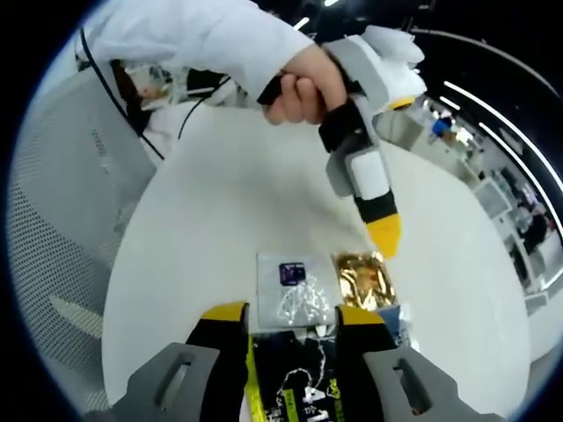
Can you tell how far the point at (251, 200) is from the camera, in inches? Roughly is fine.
about 8 in
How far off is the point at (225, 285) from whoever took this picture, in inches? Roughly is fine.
about 5 in
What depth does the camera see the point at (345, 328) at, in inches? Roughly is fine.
about 3 in
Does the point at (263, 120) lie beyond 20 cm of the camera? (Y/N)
Y
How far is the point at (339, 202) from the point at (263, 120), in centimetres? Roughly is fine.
about 26 cm
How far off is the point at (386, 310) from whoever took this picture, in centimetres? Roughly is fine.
about 14 cm
